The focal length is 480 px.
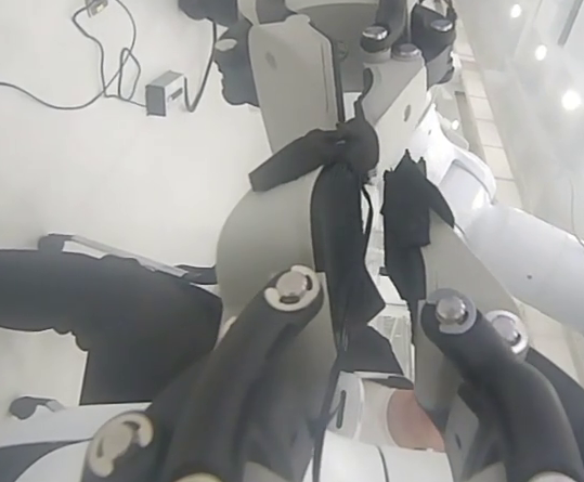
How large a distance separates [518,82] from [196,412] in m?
6.970

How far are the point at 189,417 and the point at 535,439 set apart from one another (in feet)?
0.166

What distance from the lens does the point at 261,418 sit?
0.268 ft

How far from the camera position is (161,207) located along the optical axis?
246.6cm

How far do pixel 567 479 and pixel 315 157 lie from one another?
0.091 m

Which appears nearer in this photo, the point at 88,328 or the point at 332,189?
the point at 332,189

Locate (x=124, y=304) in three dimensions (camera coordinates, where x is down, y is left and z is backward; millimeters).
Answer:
(106, 289, -993)

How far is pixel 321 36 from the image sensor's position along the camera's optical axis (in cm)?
11.9

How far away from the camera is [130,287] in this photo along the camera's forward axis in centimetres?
100.9

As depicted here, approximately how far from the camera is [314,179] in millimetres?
125

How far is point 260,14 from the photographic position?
0.539 feet

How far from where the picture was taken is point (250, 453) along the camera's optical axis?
0.077m

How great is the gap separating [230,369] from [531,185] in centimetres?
625.9

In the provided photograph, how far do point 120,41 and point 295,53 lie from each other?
1.908 metres

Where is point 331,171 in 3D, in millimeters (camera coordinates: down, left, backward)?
(-19, -11, -125)

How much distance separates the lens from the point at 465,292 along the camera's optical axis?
0.335 ft

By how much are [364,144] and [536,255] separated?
384mm

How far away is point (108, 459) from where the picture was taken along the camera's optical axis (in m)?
0.078

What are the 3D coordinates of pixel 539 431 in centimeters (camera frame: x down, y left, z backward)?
(2.7, -3.6, -6.6)
